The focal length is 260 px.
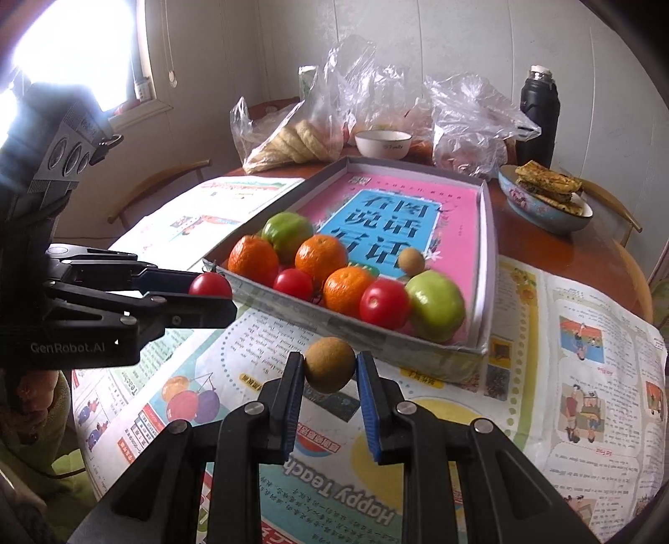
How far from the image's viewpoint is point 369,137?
0.476m

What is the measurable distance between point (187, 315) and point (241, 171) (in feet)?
1.670

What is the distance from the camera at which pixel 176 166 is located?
0.847 m

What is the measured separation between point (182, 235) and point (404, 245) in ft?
0.991

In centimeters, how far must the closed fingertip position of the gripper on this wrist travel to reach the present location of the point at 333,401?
3.8

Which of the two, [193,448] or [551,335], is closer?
[193,448]

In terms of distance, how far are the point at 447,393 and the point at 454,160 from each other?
0.411m

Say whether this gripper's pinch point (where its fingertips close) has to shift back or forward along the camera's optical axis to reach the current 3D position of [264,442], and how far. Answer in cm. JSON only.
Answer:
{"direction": "back", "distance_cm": 6.2}

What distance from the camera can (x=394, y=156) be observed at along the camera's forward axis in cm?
43.0

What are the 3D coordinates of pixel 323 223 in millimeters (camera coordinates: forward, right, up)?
(282, -10, 77)

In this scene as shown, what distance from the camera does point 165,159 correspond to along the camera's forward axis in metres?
0.819

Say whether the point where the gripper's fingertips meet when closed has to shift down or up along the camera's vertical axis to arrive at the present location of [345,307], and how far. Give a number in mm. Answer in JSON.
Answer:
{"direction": "up", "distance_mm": 27}

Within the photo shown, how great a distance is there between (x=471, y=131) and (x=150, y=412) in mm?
540

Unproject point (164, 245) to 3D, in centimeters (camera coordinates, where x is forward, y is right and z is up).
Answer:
(31.3, -24.5, 7.0)

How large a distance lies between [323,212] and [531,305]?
0.253 meters

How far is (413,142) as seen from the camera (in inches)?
18.29

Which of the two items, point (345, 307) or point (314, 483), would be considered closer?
point (314, 483)

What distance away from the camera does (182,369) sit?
170 millimetres

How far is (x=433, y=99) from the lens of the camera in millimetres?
365

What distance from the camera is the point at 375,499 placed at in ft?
0.340

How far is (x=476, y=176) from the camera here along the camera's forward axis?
1.205 feet

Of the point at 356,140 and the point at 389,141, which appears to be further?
the point at 356,140

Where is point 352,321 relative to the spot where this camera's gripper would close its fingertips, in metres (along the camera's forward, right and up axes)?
(0.017, 0.011, 0.020)

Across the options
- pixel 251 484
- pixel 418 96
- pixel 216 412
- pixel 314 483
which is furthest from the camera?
pixel 418 96

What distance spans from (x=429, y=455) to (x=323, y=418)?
0.098 meters

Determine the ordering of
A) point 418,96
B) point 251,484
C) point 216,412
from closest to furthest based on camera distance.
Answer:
point 251,484
point 216,412
point 418,96

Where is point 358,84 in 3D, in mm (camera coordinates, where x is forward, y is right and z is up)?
(402, 55, 433)
